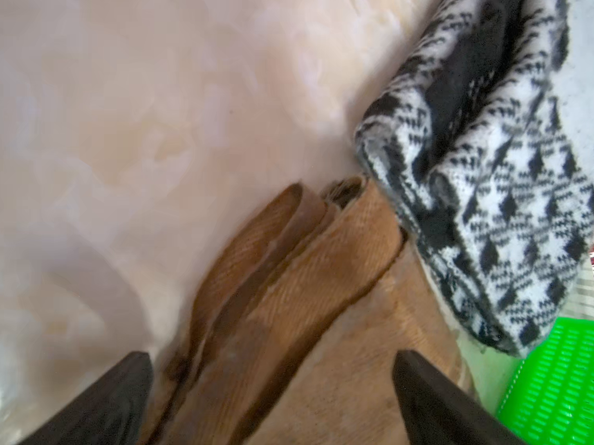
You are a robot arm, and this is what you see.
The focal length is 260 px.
[INFO] point-to-point distance the surface at [264, 255]–the surface at [568, 261]: 25.8 centimeters
[INFO] farther from viewpoint the surface at [455, 189] vs the surface at [20, 8]: the surface at [455, 189]
[INFO] the surface at [491, 330] depth value: 23.2 centimeters
